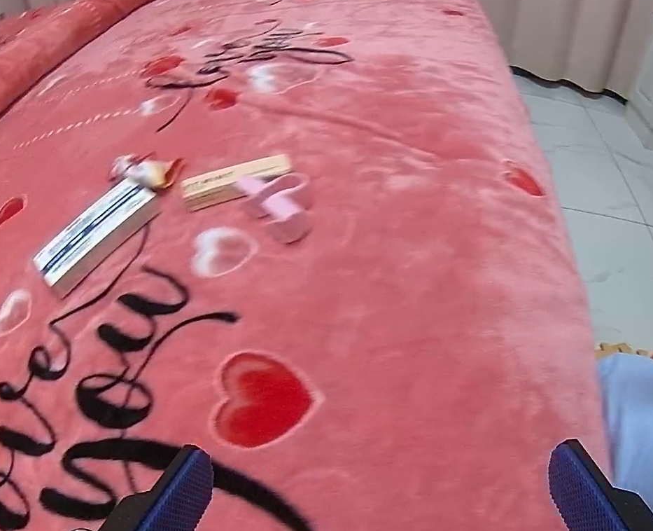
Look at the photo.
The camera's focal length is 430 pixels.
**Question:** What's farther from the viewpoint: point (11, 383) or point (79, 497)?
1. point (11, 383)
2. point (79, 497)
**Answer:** 1

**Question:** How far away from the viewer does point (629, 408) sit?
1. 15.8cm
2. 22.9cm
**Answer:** 2

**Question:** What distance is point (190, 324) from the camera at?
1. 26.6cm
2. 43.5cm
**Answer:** 1

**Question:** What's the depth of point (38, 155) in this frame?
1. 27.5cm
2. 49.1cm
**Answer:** 2

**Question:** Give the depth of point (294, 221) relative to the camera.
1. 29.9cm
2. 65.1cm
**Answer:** 1

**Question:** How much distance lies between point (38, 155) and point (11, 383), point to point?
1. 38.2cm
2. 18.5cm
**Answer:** 1

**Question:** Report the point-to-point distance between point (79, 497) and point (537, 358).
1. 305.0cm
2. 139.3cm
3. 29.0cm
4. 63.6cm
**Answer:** 3

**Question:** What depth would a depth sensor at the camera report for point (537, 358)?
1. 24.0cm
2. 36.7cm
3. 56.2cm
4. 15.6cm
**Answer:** 1

